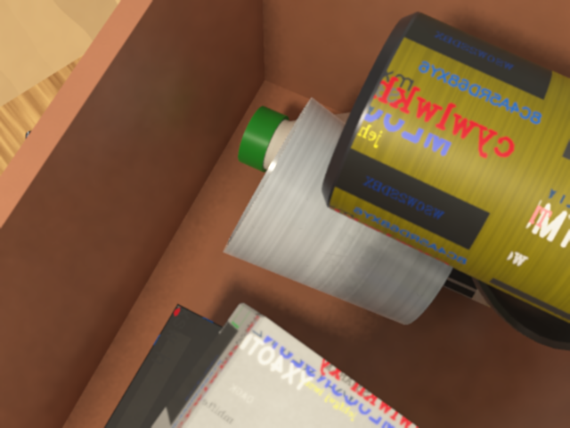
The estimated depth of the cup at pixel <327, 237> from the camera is 357 millimeters.
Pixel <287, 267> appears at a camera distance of 371 millimeters.
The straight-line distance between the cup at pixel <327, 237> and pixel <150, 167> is 86 millimeters.
